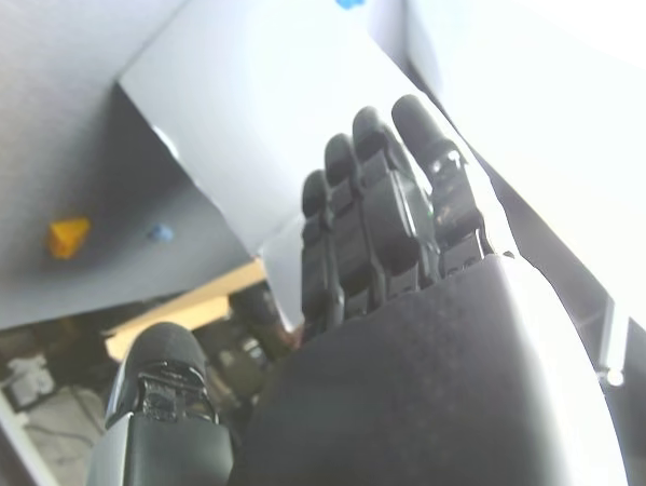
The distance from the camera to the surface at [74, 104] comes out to 10.1 inches.
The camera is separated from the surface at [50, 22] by 8.1 inches.
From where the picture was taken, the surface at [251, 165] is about 8.9 inches away.
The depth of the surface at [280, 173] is 8.7 inches.
